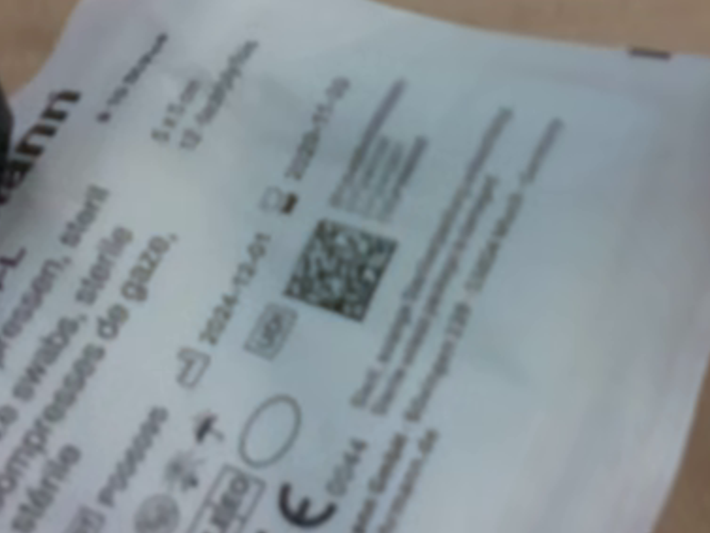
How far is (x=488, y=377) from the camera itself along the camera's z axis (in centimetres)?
9.9

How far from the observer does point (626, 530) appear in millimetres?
97

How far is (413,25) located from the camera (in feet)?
0.387

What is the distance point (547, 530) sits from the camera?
0.310 feet

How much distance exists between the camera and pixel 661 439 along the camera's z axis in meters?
0.100

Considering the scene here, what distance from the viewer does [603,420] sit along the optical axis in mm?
99

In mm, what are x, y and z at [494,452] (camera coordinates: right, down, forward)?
(12, 15, 96)

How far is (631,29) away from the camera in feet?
0.537

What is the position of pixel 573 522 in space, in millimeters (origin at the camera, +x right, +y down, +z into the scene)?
(18, 21, 95)

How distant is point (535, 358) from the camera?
3.92 inches

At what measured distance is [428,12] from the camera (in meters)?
0.160

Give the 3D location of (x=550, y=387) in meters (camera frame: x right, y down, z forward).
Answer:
(0.017, 0.010, 0.099)

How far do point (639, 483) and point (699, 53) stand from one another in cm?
8.4
